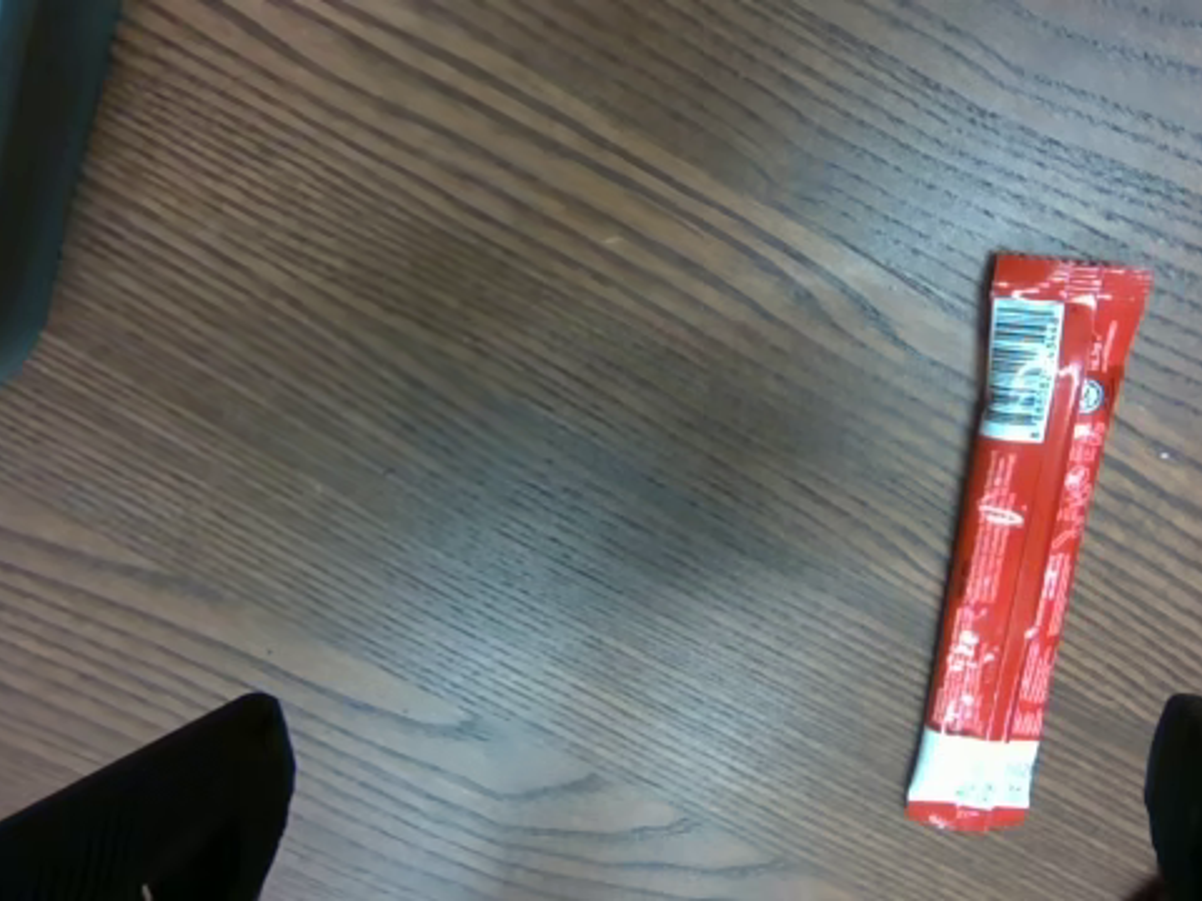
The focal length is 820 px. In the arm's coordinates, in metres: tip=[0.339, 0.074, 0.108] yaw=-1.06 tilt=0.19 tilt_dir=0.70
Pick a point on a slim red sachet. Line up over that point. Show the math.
Slim red sachet: at (1068, 304)
Where the gripper would land: (721, 461)
Error right in the picture ≈ 0.079 m
Error up in the picture ≈ 0.041 m
Picture right, in the arm's axes = (cos(yaw), sin(yaw)) = (cos(-1.06), sin(-1.06)) = (0.489, -0.872)
Picture up, in the arm's axes = (-sin(yaw), cos(yaw)) = (0.872, 0.489)
Move = error right · picture right + error up · picture up = 0.079 · (0.489, -0.872) + 0.041 · (0.872, 0.489) = (0.074, -0.049) m
New position = tip + move = (0.339, 0.074) + (0.074, -0.049) = (0.413, 0.025) m
Length of the move = √(0.074² + (-0.049)²) = 0.089 m
Lined up before moving (within 0.02 m)? 0.089 ≥ 0.02, so no
